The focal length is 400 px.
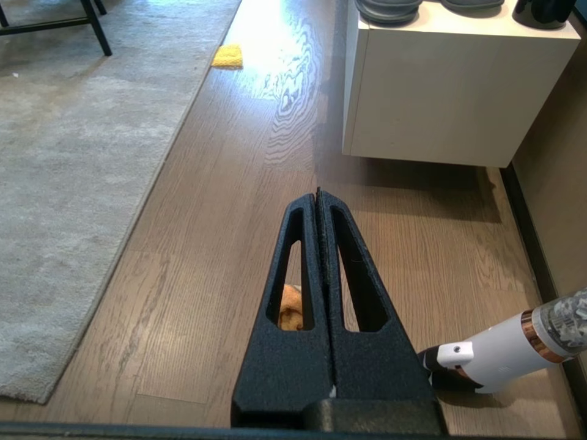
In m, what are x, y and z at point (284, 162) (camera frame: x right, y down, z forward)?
(-0.031, -0.159, 1.072)

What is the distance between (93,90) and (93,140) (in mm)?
274

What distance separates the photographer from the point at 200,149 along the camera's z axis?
1098mm

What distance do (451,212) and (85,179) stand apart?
93.7 centimetres

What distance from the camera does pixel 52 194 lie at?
96.9 centimetres

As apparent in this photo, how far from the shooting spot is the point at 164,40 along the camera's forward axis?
148.9cm

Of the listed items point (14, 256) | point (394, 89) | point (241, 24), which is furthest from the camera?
point (241, 24)

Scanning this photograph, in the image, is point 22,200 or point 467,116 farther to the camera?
point 22,200

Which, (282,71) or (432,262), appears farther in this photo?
(282,71)

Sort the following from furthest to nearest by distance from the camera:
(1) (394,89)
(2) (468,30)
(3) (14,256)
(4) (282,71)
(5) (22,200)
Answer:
(4) (282,71), (5) (22,200), (3) (14,256), (1) (394,89), (2) (468,30)

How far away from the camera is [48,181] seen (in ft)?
3.262

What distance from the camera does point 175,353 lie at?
72.9cm

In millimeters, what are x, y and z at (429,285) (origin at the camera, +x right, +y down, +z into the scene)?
(284, 138, 838)

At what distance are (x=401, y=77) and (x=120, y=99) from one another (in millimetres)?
908

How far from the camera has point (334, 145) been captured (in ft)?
3.704

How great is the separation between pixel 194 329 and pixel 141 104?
2.605 feet

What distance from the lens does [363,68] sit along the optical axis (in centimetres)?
75.6

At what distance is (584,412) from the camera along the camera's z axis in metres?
0.675

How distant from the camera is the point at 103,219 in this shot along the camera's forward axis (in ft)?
3.021

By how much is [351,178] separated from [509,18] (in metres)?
0.479

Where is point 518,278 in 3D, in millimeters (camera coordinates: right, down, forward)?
(484, 126, 859)

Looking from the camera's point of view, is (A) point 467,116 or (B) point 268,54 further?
(B) point 268,54

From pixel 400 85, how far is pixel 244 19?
3.634 feet
